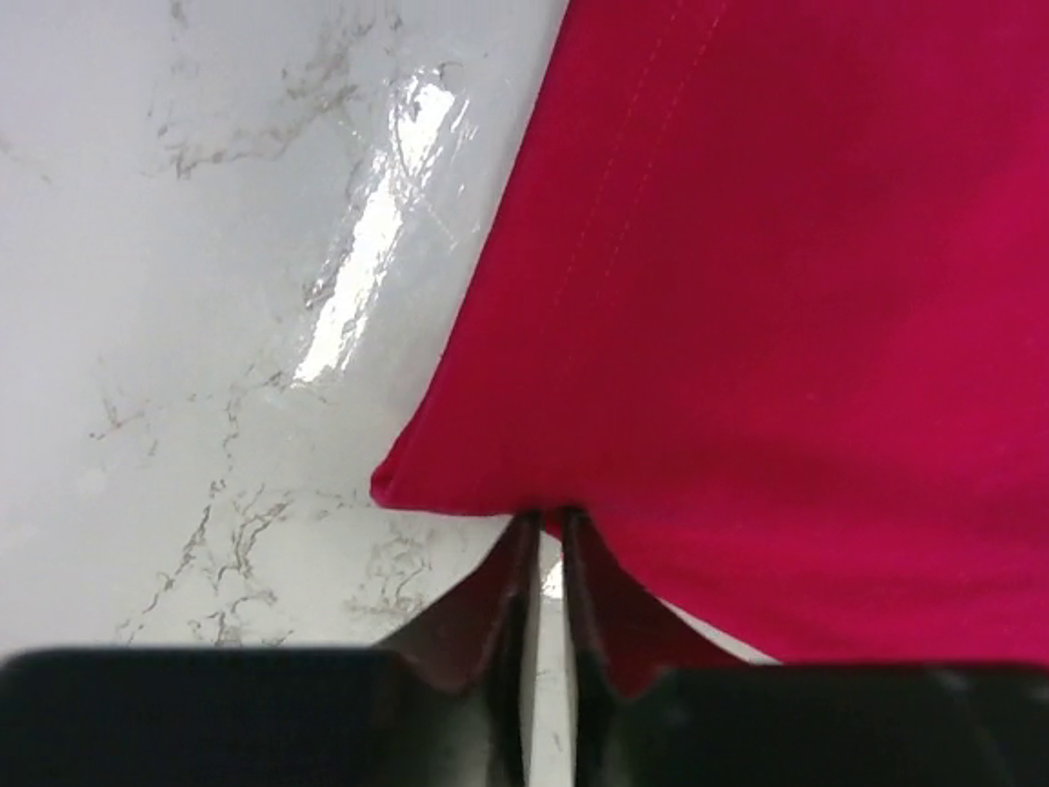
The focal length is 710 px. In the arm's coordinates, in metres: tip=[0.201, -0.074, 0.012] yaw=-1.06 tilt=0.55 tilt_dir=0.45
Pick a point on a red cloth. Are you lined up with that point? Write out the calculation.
Red cloth: pixel (793, 318)
Going straight down, the gripper lands at: (546, 520)
Offset right in the image ≈ 0.048 m
Offset up in the image ≈ 0.043 m
Image right, in the arm's axes = (cos(yaw), sin(yaw)) = (cos(-1.06), sin(-1.06)) = (0.489, -0.872)
Image up, in the arm's axes = (-sin(yaw), cos(yaw)) = (0.872, 0.489)
Move = offset right × image right + offset up × image up = 0.048 × (0.489, -0.872) + 0.043 × (0.872, 0.489) = (0.061, -0.021) m
New position = tip + move = (0.201, -0.074) + (0.061, -0.021) = (0.262, -0.095) m
Distance to move = √(0.061² + (-0.021)²) = 0.065 m
Lined up (within 0.02 m)? 0.065 ≥ 0.02, so no
